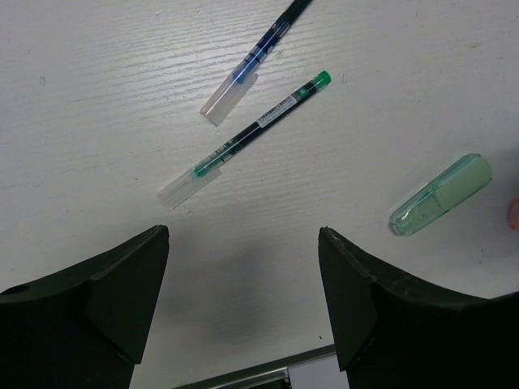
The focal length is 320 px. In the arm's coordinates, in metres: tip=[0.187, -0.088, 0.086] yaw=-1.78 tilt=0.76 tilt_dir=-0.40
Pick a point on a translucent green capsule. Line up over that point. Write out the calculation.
Translucent green capsule: pixel (442, 194)
Where the gripper would land: (227, 205)
Offset right in the image ≈ 0.160 m
Offset up in the image ≈ 0.005 m
Image right, in the arm's axes = (cos(yaw), sin(yaw)) = (cos(-1.78), sin(-1.78)) = (-0.208, -0.978)
Image up, in the arm's axes = (-sin(yaw), cos(yaw)) = (0.978, -0.208)
Move = offset right * image right + offset up * image up = 0.160 * (-0.208, -0.978) + 0.005 * (0.978, -0.208) = (-0.028, -0.158) m
New position = tip + move = (0.187, -0.088) + (-0.028, -0.158) = (0.159, -0.246) m
Length of the move = sqrt((-0.028)^2 + (-0.158)^2) = 0.160 m
Lined up to begin with (within 0.02 m)? 0.160 >= 0.02, so no
